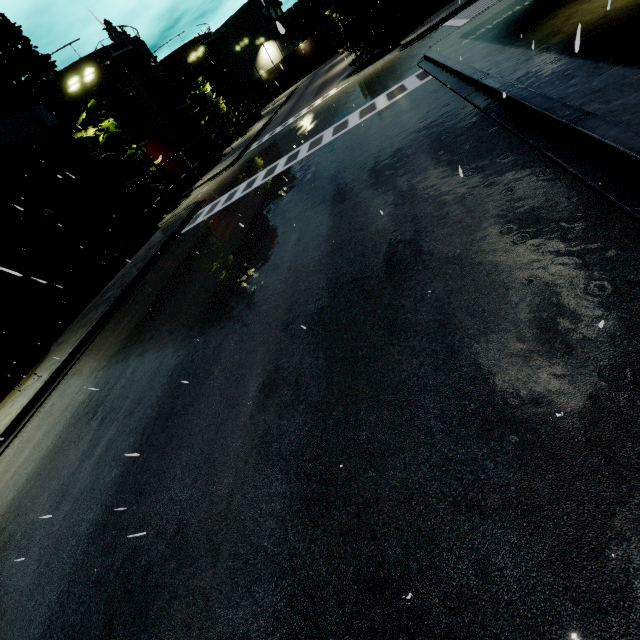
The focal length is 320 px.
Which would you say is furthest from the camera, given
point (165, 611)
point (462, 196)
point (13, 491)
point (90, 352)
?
point (90, 352)

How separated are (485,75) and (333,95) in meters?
19.8

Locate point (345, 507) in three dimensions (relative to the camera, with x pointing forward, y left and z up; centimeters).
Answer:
(312, -25, -183)

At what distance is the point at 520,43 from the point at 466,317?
10123 millimetres

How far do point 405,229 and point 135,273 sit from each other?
1437cm

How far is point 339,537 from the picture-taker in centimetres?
296

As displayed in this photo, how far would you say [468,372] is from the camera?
341cm

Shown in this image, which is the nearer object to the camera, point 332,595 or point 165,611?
point 332,595

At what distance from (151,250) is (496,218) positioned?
1809 cm

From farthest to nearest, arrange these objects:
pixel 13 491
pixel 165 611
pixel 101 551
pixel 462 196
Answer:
pixel 13 491 → pixel 462 196 → pixel 101 551 → pixel 165 611

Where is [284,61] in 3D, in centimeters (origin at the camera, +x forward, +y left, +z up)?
(6938, 770, 5604)

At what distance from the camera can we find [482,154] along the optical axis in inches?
253

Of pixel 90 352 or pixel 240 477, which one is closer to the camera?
pixel 240 477

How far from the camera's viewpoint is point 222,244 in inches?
475

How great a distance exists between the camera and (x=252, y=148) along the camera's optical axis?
29219mm

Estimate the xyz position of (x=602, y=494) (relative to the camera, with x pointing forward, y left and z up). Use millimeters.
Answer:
(2258, -1993, -1231)

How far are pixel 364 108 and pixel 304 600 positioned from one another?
18080 mm

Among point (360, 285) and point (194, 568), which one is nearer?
point (194, 568)

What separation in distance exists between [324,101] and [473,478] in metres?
29.2

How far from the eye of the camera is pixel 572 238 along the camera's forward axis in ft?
12.8

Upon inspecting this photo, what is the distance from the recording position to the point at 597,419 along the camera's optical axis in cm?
256

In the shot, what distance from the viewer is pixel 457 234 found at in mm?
5105

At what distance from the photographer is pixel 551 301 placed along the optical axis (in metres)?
3.47
